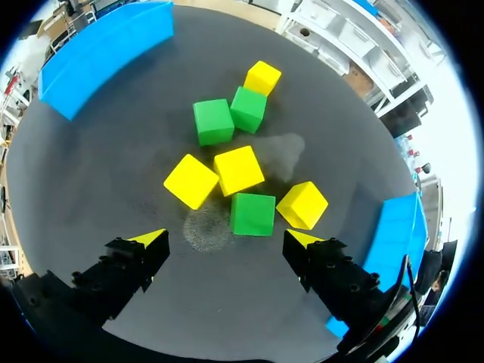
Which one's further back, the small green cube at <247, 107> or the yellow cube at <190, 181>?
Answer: The small green cube.
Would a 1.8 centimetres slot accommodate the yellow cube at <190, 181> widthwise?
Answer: No.
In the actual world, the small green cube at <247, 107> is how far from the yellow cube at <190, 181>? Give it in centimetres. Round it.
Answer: 8 centimetres.
